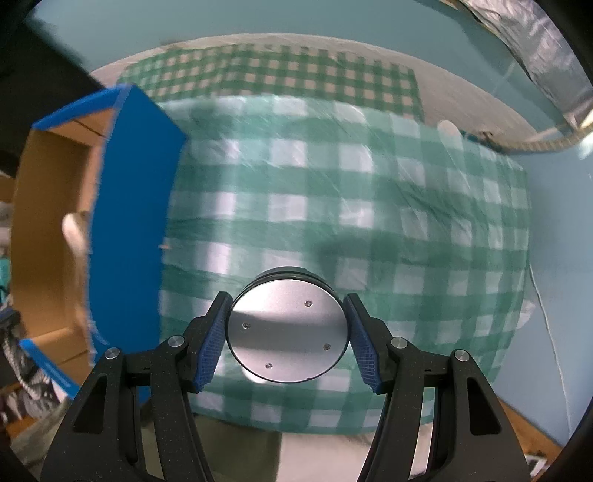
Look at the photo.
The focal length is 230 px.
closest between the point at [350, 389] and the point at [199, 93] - The point at [350, 389].
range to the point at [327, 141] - 0.216 metres.
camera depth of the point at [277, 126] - 0.218 metres.
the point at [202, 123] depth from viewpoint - 0.222 metres.
